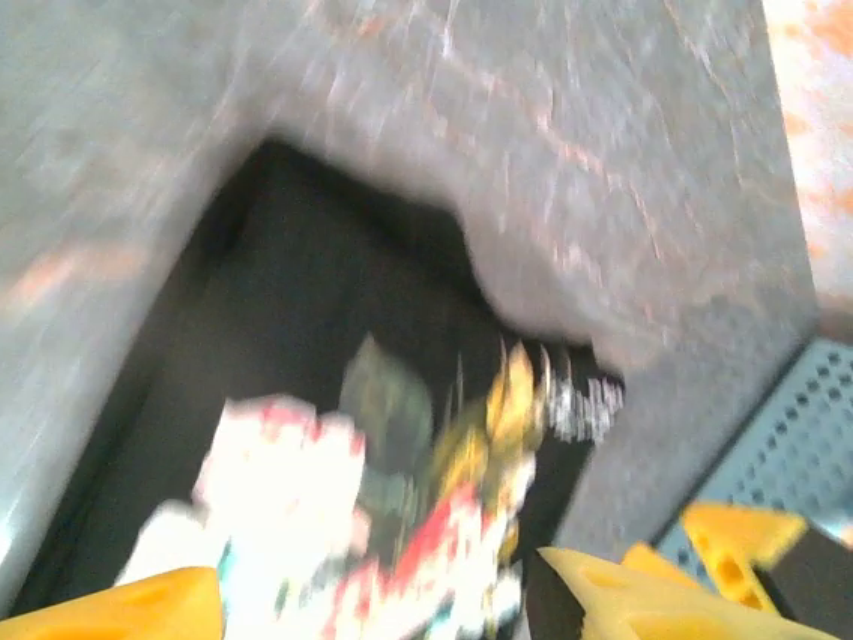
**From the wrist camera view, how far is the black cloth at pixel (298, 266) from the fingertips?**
12.1cm

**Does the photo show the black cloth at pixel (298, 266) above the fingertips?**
yes

